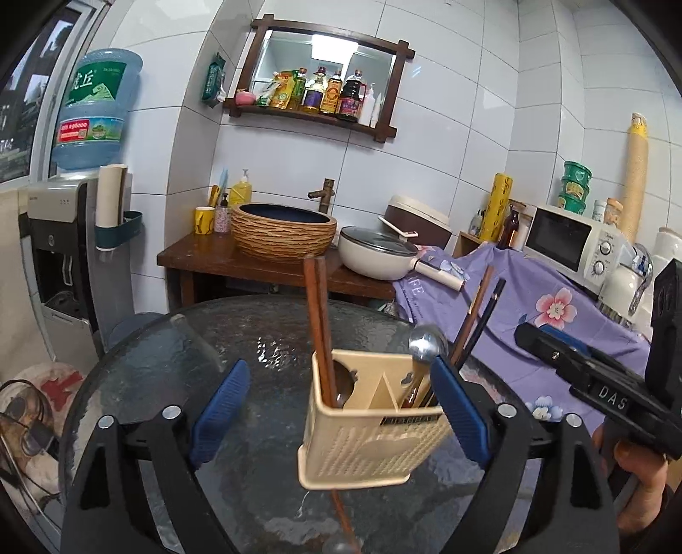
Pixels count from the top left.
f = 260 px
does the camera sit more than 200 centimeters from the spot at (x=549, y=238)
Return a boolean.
false
